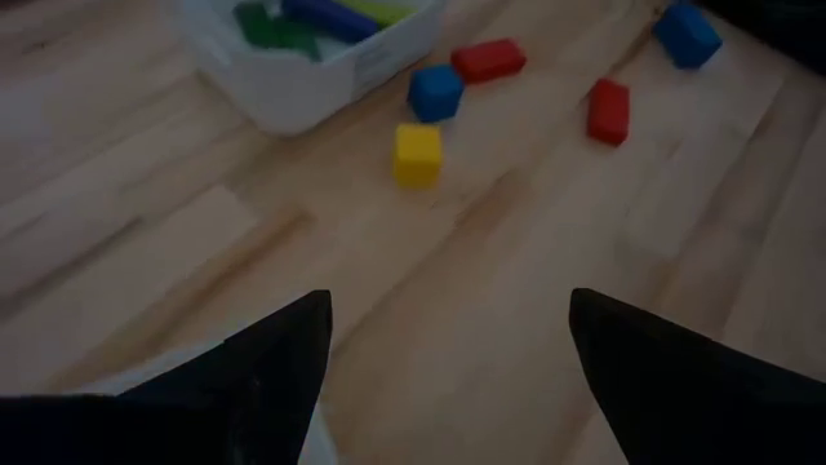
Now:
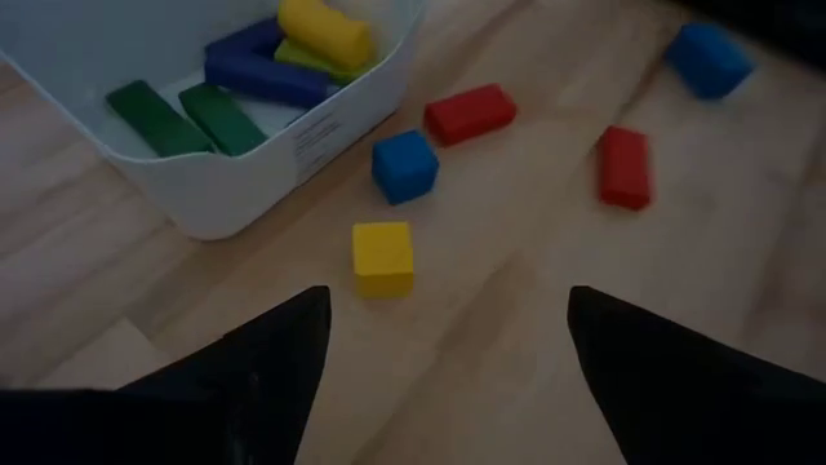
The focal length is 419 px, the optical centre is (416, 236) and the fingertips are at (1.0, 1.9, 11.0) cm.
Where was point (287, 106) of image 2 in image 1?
[345, 43]
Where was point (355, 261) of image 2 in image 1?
[398, 150]
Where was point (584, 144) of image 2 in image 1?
[577, 93]
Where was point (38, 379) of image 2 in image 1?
[158, 223]
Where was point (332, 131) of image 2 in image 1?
[383, 58]
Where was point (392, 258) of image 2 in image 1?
[427, 151]
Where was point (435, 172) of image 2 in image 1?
[458, 100]
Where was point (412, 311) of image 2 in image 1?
[435, 199]
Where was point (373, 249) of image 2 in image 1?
[412, 143]
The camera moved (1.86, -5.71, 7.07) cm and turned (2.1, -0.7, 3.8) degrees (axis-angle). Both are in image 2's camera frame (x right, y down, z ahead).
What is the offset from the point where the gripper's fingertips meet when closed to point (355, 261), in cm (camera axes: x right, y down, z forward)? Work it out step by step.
Match in image 1: (398, 150)
Lens distortion: small
With the camera's turn undone = (398, 150) rotated by (-2.1, 0.7, -3.8) degrees = (398, 167)
Parallax in y = 167 - 261 = -94 px
Pixels from centre = 167 - 236 = -69 px
Depth = (focal length · move down - pixels from centre · move ahead) / parallax = (419 · (-5.71) - (-69) · 7.07) / (-94) = (-2392.49 - (-487.83)) / (-94) = -1904.66 / (-94) = 20.3 cm
Right of the camera = (x - centre x) · depth / focal length = (355 - 416) · 20.3 / 419 = -3.0 cm
Down from the camera = (y - centre y) · depth / focal length = (261 - 236) · 20.3 / 419 = 1.2 cm
From the fingertips = (right, down, depth) - fingertips = (-3.0, 1.2, 20.3) - (1.0, 1.9, 11.0) = (-4.0, -0.7, 9.3) cm
Between the fingers? no
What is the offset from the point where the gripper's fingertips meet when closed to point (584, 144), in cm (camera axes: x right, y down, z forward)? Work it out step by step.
Match in image 1: (577, 93)
Lens distortion: small
With the camera's turn undone = (577, 93) rotated by (-2.1, 0.7, -3.8) degrees = (572, 99)
Parallax in y = 99 - 144 = -45 px
Pixels from centre = 99 - 236 = -137 px
Depth = (focal length · move down - pixels from centre · move ahead) / parallax = (419 · (-5.71) - (-137) · 7.07) / (-45) = (-2392.49 - (-968.59)) / (-45) = -1423.9 / (-45) = 31.6 cm
Right of the camera = (x - centre x) · depth / focal length = (584 - 416) · 31.6 / 419 = 12.7 cm
Down from the camera = (y - centre y) · depth / focal length = (144 - 236) · 31.6 / 419 = -6.9 cm
From the fingertips = (right, down, depth) - fingertips = (12.7, -6.9, 31.6) - (1.0, 1.9, 11.0) = (11.7, -8.8, 20.6) cm
Between the fingers? no
